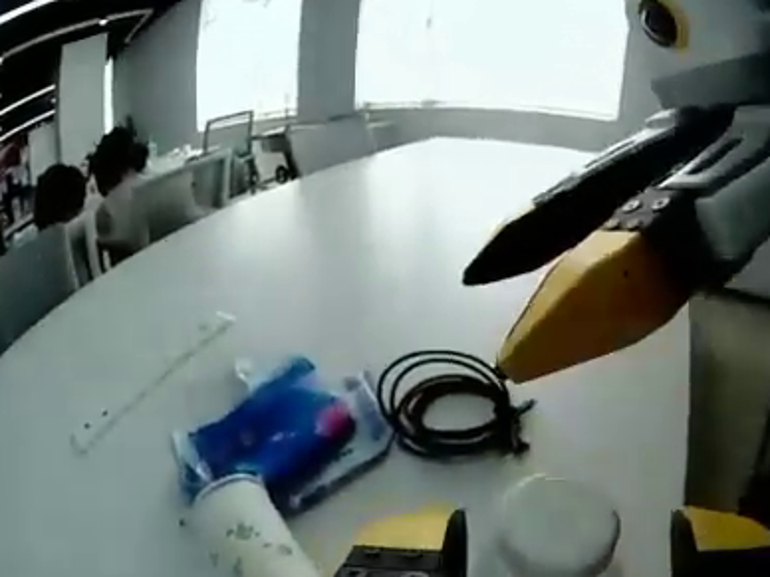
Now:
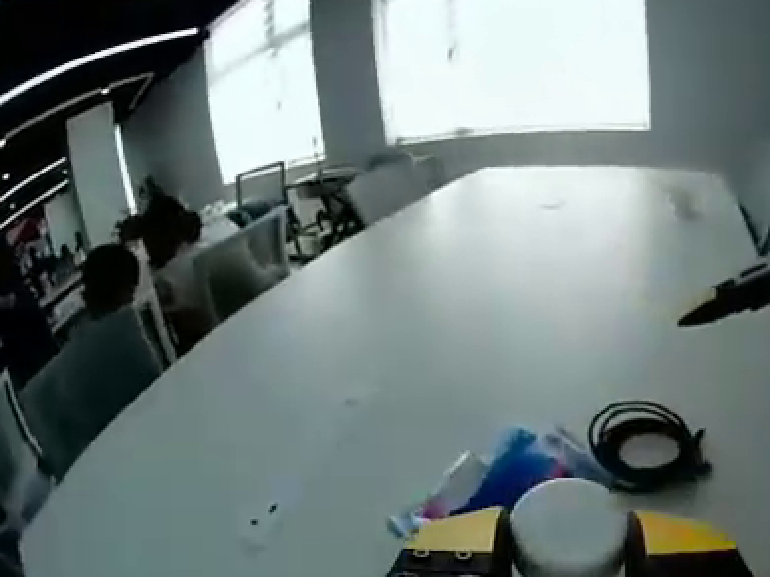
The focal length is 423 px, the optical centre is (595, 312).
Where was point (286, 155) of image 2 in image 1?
[258, 107]
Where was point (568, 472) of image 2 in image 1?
[353, 420]
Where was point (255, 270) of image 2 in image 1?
[191, 209]
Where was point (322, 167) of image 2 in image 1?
[290, 123]
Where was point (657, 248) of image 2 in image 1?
hidden
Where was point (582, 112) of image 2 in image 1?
[549, 95]
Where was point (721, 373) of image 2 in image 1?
hidden
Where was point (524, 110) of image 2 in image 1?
[493, 87]
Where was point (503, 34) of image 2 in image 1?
[484, 9]
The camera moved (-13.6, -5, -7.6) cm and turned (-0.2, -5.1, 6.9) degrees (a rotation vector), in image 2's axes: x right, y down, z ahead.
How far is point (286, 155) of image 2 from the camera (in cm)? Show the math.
Same point in image 1: (258, 107)
Lens distortion: too large to triangulate
Estimated depth ~ 275.6 cm
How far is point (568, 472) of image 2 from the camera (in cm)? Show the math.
Same point in image 1: (353, 420)
Lens distortion: too large to triangulate
Estimated depth ~ 40.6 cm
